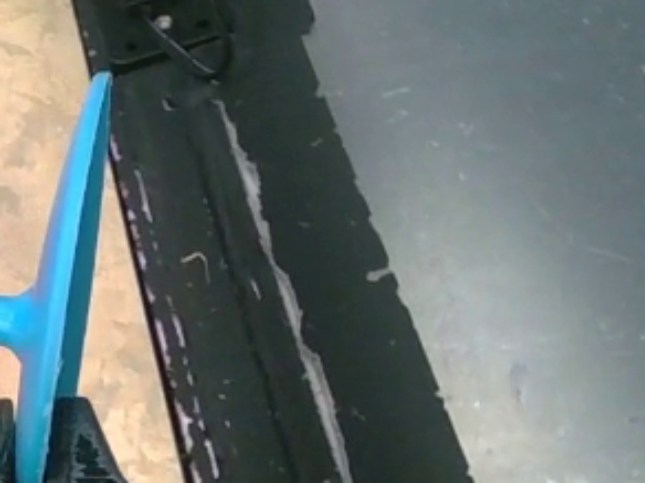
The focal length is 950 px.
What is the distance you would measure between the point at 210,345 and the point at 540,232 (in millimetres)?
155

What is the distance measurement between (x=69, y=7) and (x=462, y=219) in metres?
0.257

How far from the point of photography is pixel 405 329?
43.4 cm

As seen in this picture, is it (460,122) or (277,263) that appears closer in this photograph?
(277,263)

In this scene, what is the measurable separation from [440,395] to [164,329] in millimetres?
125

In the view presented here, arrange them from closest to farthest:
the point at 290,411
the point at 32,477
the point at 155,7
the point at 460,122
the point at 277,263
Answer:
the point at 32,477 → the point at 290,411 → the point at 277,263 → the point at 460,122 → the point at 155,7

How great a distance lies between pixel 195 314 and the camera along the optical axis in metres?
0.443

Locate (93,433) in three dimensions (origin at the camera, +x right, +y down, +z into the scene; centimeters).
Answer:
(-3.2, 2.7, 12.8)

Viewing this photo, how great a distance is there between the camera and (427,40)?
510mm

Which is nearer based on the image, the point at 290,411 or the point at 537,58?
the point at 290,411

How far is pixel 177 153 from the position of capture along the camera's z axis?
1.588 feet

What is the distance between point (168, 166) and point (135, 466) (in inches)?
6.10

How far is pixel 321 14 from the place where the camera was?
0.520 metres

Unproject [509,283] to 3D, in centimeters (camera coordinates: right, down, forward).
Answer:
(7.8, 1.9, 44.5)

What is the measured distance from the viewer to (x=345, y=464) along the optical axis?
1.332 ft

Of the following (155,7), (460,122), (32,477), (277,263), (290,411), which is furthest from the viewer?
(155,7)

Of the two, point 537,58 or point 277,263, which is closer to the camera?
point 277,263

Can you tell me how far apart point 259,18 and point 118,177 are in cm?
11.8

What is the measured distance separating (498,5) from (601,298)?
167mm

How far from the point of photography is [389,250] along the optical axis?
45.3 centimetres

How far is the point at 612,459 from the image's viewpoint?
0.408 meters

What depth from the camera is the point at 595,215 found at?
0.460 metres

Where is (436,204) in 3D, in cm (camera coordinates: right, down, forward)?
(5.0, -1.7, 46.5)
